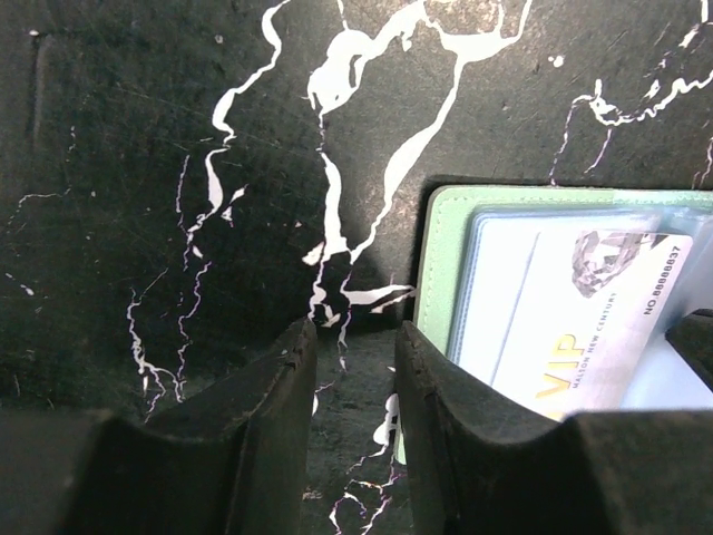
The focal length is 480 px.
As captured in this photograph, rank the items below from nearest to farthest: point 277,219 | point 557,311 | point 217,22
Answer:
point 217,22 < point 277,219 < point 557,311

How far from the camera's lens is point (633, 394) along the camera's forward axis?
0.182 meters

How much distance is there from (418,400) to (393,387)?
79 mm

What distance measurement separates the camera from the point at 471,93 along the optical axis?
12.5cm

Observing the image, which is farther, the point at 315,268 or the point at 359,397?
the point at 359,397

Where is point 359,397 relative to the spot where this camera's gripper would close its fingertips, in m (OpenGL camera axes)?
(0.002, -0.026, -0.018)

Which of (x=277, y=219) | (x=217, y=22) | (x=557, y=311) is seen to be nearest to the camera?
(x=217, y=22)

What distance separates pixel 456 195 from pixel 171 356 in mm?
97

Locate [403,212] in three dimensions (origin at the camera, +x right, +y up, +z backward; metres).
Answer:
(0.014, 0.016, -0.137)

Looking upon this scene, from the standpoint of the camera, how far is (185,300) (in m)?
0.138

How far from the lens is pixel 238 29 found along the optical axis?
0.109 meters

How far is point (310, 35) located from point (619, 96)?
8.7 centimetres

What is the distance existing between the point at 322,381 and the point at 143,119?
0.312 feet

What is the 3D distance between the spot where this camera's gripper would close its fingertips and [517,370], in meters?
0.059

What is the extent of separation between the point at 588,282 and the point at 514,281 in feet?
0.082

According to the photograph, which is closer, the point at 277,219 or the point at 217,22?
the point at 217,22

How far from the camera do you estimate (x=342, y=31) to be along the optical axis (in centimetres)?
11.3

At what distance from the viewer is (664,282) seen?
6.06 inches

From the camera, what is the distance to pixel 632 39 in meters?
0.126

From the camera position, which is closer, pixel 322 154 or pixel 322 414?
pixel 322 154

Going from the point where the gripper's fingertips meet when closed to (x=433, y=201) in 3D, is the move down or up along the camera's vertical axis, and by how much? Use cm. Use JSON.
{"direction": "up", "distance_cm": 3.8}

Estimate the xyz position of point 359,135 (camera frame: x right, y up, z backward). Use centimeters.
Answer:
(0.1, 3.4, -12.5)

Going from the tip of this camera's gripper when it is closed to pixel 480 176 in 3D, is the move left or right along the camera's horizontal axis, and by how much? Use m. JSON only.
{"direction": "right", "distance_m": 0.036}

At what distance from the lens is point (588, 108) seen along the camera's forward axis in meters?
0.133

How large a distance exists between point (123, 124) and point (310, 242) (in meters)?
0.055

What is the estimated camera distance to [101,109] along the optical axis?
11.2 cm

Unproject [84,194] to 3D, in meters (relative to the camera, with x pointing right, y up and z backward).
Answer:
(-0.068, 0.018, -0.120)
